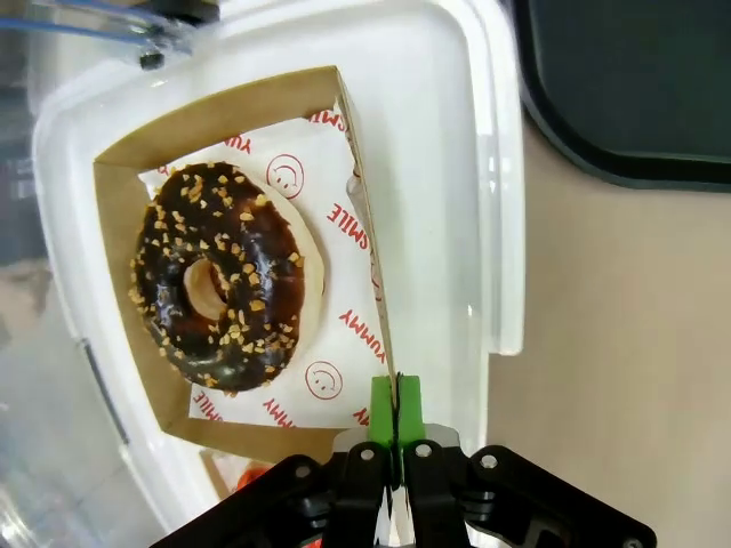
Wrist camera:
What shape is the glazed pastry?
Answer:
It is a ring with a hole in the middle.
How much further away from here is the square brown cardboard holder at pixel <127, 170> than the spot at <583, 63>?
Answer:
About 24mm.
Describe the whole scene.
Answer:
A gripper with green fingertips is at the edge of an open cardboard box that holds a chocolate-glazed donut with golden crumbs on printed paper. The box sits in a white plastic container on a beige surface, with a dark tray-like object at the upper right.
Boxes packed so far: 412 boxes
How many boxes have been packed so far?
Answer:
So far, 412 boxes have been packed.
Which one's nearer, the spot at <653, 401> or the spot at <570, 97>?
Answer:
The spot at <570, 97>.
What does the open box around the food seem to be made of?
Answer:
It seems to be made of brown cardboard.
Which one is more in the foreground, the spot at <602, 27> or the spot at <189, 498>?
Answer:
The spot at <602, 27>.
